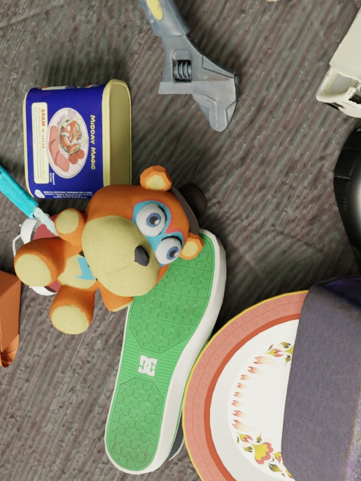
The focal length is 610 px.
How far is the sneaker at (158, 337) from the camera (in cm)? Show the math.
Edge pixels: (204, 229), (132, 474)
Real size across the line of sight ~ 25.1 cm
Size in pixels = sqrt((204 - 132)**2 + (474 - 229)**2) = 255 px
Depth = focal length * real size / size in pixels = 610 * 25.1 / 255 = 60.0 cm
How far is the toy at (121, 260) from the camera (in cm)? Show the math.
Edge pixels: (51, 306), (205, 200)
Real size across the line of sight ~ 16.9 cm
Size in pixels = sqrt((205 - 51)**2 + (306 - 200)**2) = 187 px
Depth = focal length * real size / size in pixels = 610 * 16.9 / 187 = 55.1 cm
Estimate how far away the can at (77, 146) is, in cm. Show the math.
Edge pixels: (76, 86), (76, 198)
Real size across the line of sight ~ 11.1 cm
Size in pixels = 198 - 86 = 112 px
Depth = focal length * real size / size in pixels = 610 * 11.1 / 112 = 60.5 cm
